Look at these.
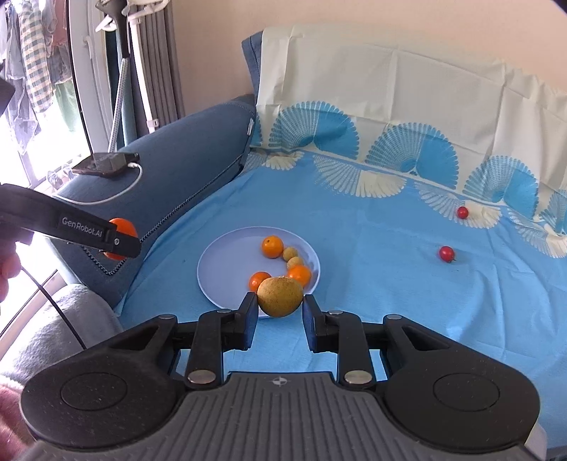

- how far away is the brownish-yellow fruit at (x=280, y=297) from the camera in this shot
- ~0.125 metres.
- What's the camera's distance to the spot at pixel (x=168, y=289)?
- ~0.407 metres.
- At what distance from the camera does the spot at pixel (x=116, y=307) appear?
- ~0.363 metres.
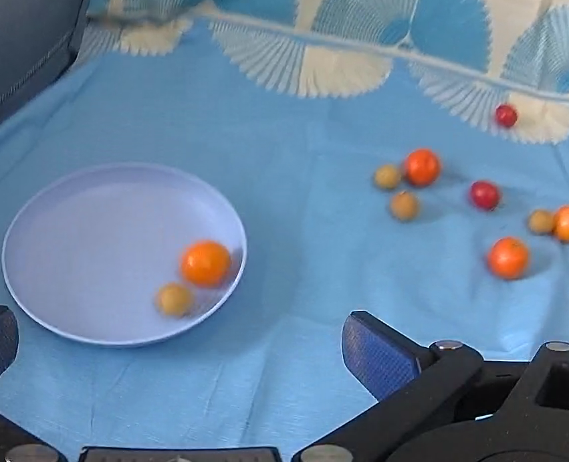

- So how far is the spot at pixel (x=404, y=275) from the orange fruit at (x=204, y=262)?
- ~0.171 metres.
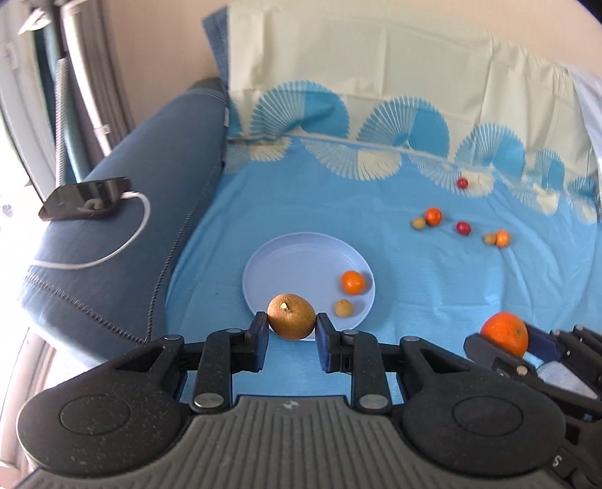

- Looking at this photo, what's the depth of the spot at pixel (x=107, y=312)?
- ~0.263 metres.
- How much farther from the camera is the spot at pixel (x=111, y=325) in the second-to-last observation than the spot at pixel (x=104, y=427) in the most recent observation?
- 0.303 metres.
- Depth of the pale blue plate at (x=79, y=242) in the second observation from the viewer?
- ~0.394 metres.
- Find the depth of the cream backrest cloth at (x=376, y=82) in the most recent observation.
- ~0.589 metres.
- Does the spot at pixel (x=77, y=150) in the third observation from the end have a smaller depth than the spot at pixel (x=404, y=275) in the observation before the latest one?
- Nope.
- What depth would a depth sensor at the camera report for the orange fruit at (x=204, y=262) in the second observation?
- ~0.374 metres.
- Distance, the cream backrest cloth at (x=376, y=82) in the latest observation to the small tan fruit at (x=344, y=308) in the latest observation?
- ~0.561 metres.
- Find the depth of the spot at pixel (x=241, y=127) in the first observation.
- ~0.702 metres.
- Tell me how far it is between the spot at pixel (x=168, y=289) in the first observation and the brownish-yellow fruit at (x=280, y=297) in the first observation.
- ~0.343 metres.
